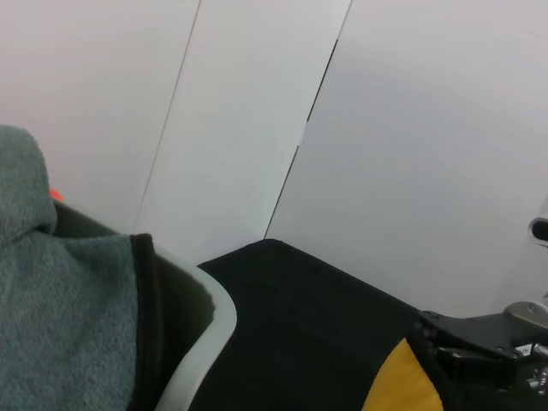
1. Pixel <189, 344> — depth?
Roughly 0.212 meters
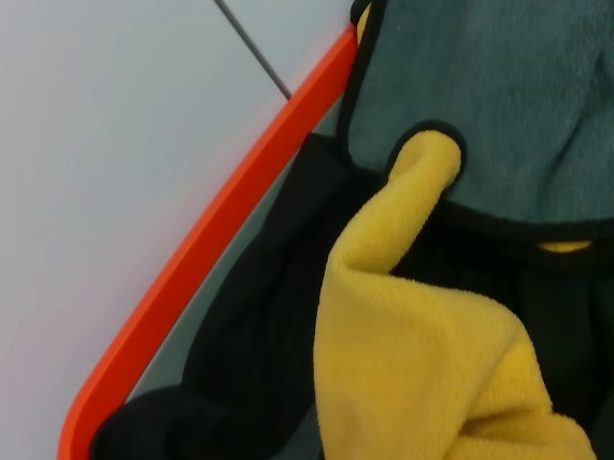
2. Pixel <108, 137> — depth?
Roughly 0.313 meters
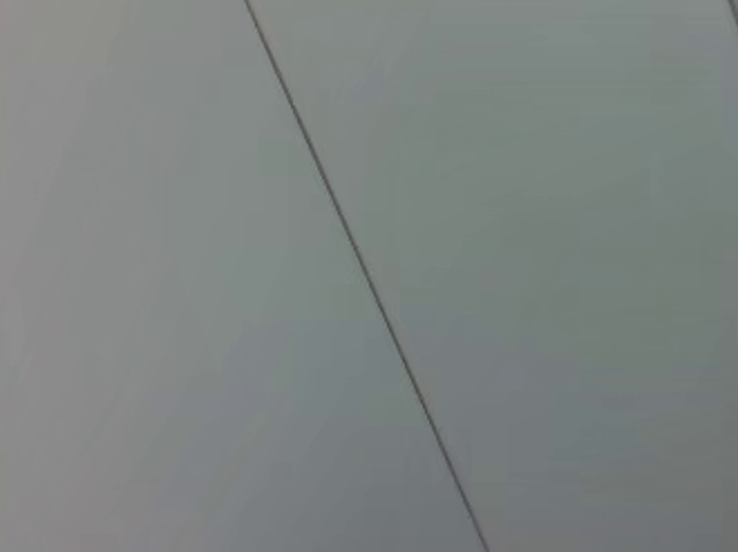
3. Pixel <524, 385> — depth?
Roughly 0.619 meters
